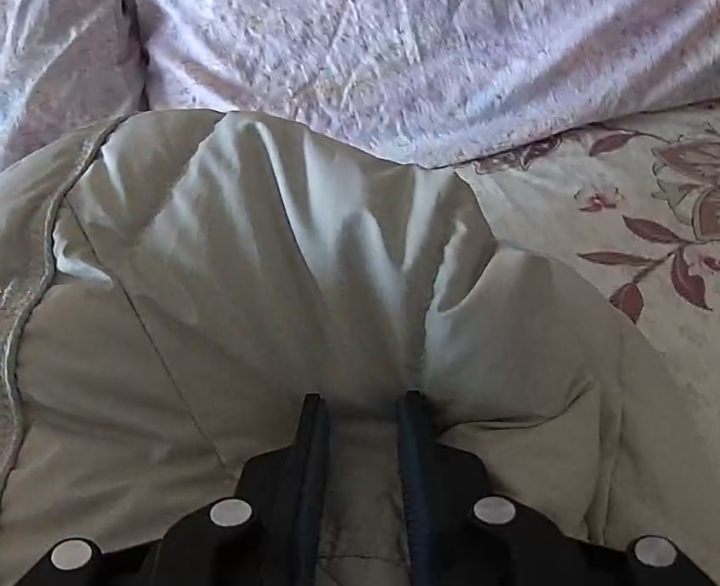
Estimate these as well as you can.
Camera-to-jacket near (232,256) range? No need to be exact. ~121 mm
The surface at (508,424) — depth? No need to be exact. ~108 mm
